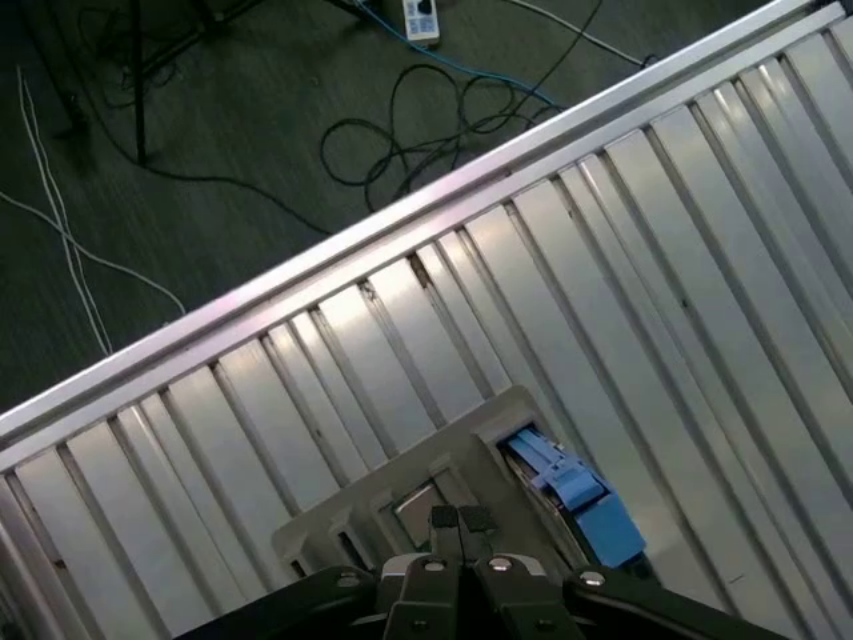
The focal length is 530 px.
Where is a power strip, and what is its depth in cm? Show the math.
Location: (424, 20)
Opposite edges: (405, 23), (437, 20)
Span in the image = √((437 - 405)² + (23 - 20)²) = 32 px
Physical span ≈ 7.5 cm
Depth = focal length × physical span / span in the image = 530 × 7.5 / 32 = 124.2 cm
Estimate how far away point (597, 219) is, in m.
0.388
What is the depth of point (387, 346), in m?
0.379
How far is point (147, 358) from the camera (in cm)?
36.9
